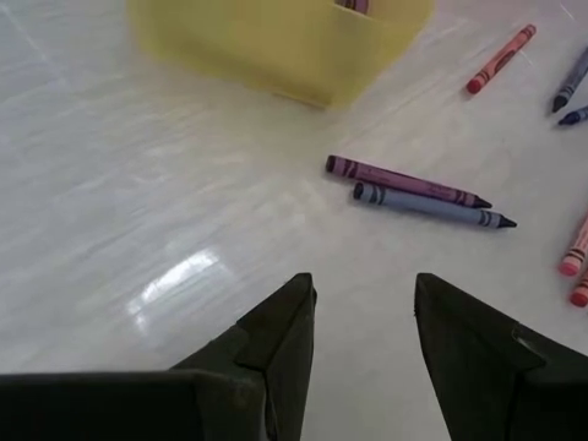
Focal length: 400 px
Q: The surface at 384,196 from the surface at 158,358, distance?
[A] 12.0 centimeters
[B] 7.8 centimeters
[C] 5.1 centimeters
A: A
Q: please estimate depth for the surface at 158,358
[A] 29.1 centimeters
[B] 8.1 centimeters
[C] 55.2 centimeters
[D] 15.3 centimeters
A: D
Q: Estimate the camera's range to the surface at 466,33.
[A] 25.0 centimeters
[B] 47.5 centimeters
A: A
